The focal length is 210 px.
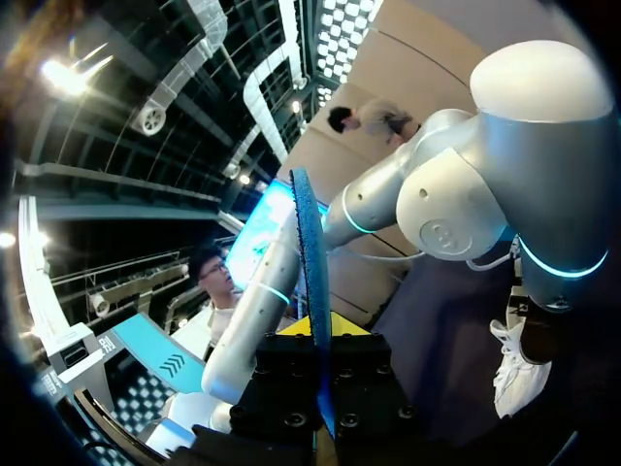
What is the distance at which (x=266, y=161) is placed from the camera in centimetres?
703.5

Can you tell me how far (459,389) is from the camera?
320mm

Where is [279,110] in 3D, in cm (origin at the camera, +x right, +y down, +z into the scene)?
(-151.4, -434.9, 583.8)

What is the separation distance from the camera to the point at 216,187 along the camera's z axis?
6.348m

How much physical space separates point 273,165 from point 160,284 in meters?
5.894

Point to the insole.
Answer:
(311, 253)

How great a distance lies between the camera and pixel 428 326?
59.6 cm

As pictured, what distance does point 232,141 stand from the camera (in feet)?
17.353

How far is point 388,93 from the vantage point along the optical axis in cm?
178.7

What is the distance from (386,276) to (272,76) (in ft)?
18.870

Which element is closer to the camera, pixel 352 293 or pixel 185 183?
pixel 352 293

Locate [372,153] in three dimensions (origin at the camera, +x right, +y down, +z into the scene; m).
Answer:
(0.497, -0.887, 1.976)

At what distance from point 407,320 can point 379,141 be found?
72.94 inches

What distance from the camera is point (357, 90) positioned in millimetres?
1870

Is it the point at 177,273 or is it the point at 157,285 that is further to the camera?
the point at 177,273

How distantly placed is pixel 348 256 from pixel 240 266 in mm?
1107

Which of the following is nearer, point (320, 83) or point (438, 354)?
point (438, 354)

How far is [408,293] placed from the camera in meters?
0.832
